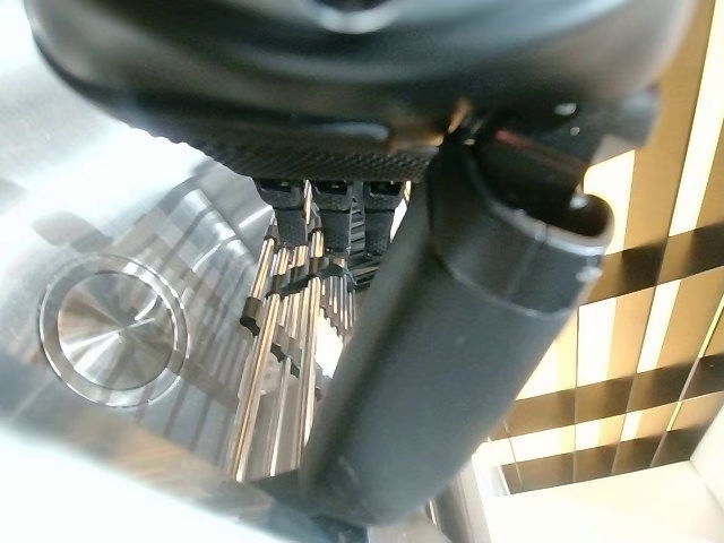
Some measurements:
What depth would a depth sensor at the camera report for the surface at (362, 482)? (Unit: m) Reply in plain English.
The picture puts the surface at (362, 482) at a depth of 0.074 m.
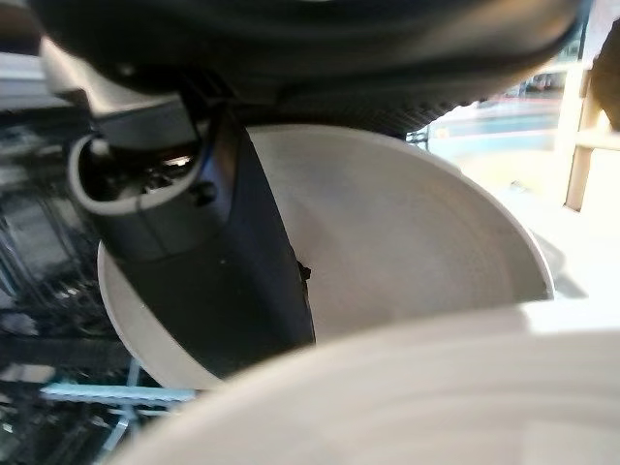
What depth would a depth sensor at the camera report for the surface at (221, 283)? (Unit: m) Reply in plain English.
The picture puts the surface at (221, 283) at a depth of 0.064 m.
